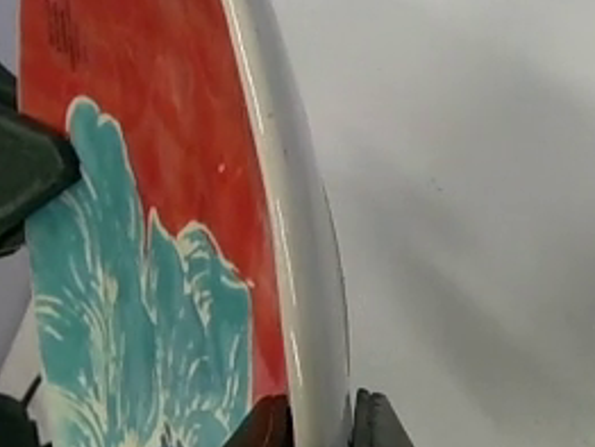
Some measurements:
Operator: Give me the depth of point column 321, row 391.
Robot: I'd say 11.7 centimetres.
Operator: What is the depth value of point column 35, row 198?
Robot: Its depth is about 27.7 centimetres.
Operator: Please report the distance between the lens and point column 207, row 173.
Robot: Looks like 19.4 centimetres.
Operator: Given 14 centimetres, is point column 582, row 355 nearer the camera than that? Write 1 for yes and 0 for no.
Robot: 0
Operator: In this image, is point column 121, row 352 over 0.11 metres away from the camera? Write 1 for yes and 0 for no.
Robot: 1
